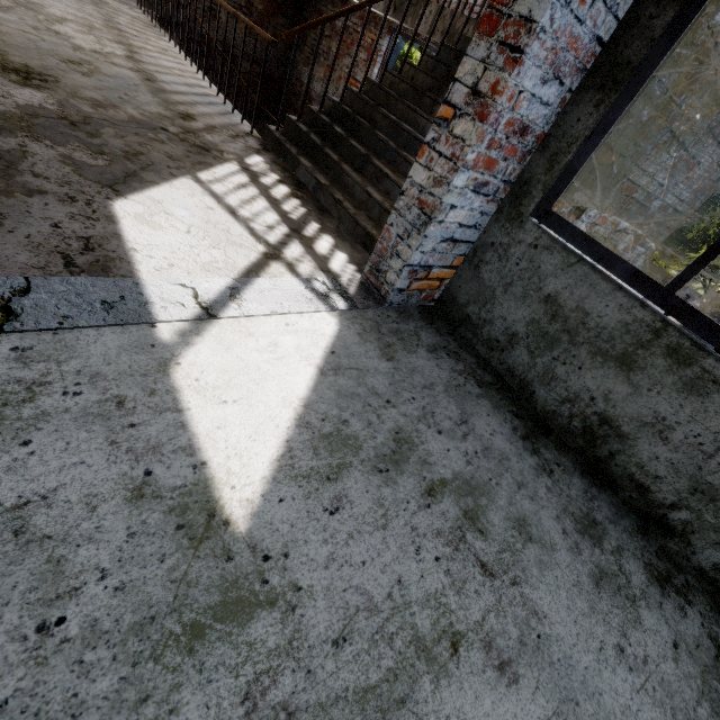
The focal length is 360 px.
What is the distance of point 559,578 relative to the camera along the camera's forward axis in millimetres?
1410

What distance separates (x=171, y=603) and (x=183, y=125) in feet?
12.0

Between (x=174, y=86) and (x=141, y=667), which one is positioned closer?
(x=141, y=667)

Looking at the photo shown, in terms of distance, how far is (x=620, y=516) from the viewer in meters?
1.81

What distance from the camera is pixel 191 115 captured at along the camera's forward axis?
3420 millimetres

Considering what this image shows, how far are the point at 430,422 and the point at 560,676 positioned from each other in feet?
3.20

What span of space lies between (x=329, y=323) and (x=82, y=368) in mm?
1106

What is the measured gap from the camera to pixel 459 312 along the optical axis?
8.21 feet

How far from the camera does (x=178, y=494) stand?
1.08 m

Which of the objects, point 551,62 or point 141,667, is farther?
point 551,62

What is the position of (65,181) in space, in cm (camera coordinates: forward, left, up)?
(192, 157, 95)

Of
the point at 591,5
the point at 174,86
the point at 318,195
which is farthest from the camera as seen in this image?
the point at 174,86

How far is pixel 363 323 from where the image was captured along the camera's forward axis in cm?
212

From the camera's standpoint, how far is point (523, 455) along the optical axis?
6.08 ft

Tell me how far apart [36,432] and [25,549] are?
34 centimetres

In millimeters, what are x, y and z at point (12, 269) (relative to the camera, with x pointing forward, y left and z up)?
(1398, 1348, 352)

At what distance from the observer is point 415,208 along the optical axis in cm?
203

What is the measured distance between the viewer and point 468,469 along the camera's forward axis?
1627mm

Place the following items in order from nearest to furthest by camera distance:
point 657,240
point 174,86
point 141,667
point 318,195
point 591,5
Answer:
point 141,667 < point 591,5 < point 318,195 < point 174,86 < point 657,240

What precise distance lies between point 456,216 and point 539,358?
96cm

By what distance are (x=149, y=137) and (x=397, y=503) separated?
3112 mm

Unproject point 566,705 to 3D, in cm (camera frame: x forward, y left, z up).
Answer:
(110, -63, -105)

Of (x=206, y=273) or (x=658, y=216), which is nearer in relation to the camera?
(x=206, y=273)
